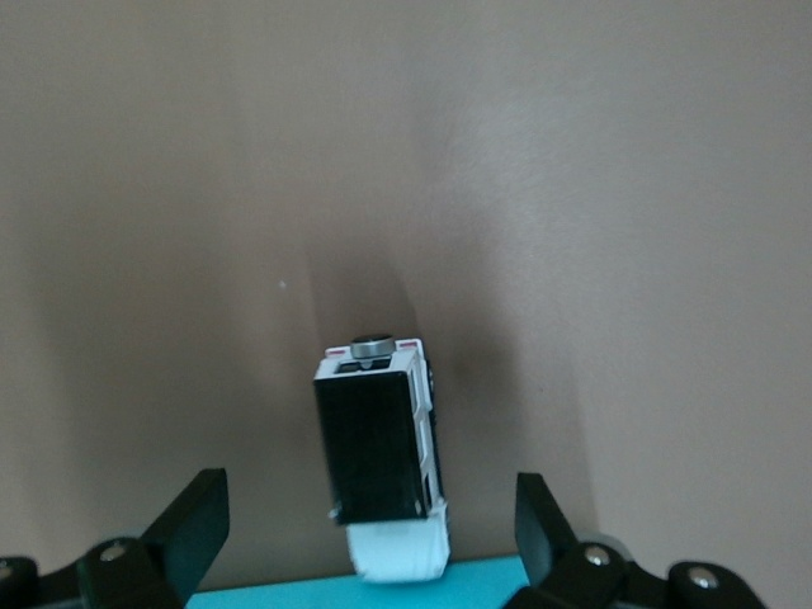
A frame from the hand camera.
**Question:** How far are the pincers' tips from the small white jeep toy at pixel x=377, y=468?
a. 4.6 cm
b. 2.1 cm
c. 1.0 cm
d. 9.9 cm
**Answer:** a

